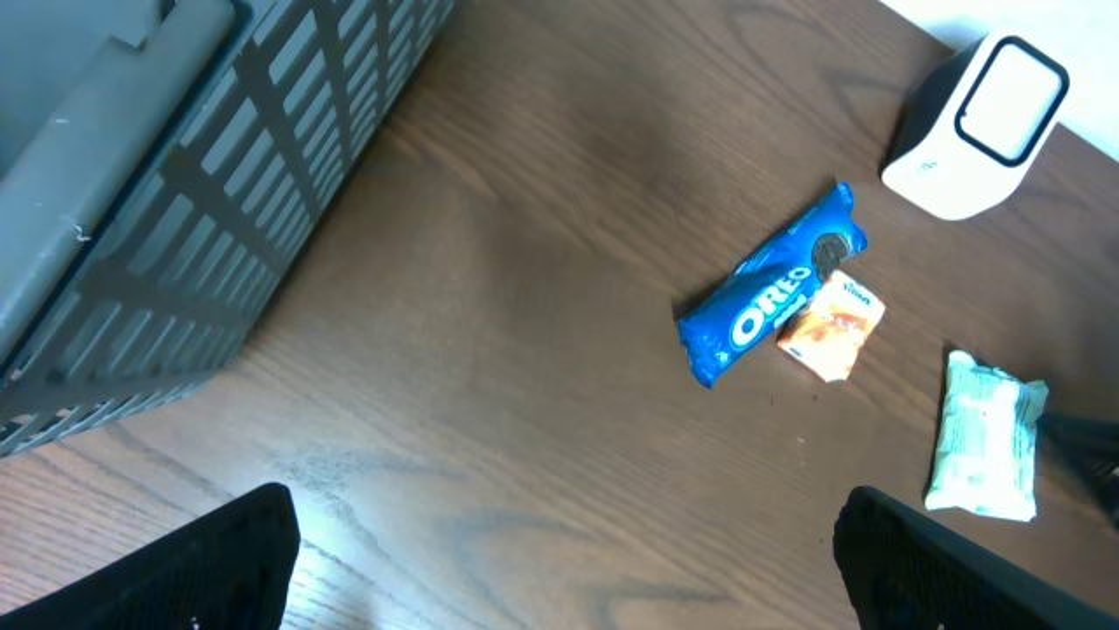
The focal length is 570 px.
<question>How wide should I open the fingers to get around the blue packet at (775, 282)? [inches] Just the number.</question>
<answer>2.1</answer>
